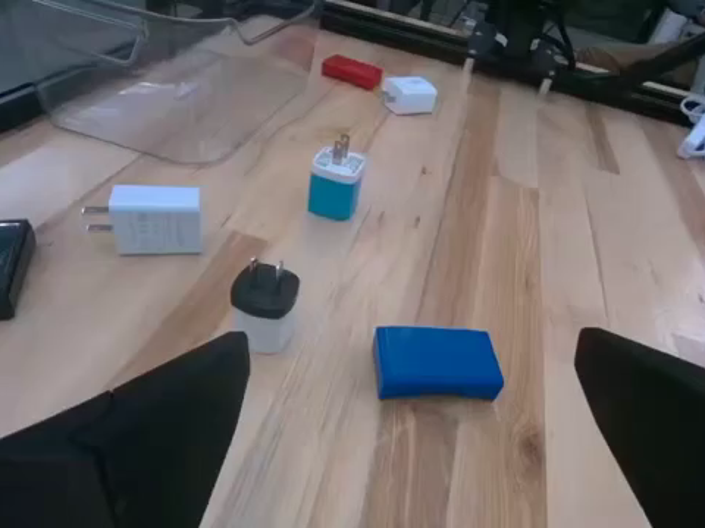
[request] Estimate the camera's range to the surface at column 428, row 100. Give it in inches.
[reply] approximately 19.5 in
[request] Could you estimate how far the surface at column 91, row 52 is from the camera? Give it in inches.
[reply] approximately 12.9 in
[request] checking depth order, the surface at column 115, row 135 or the surface at column 491, row 38 nearer the camera?
[reply] the surface at column 115, row 135
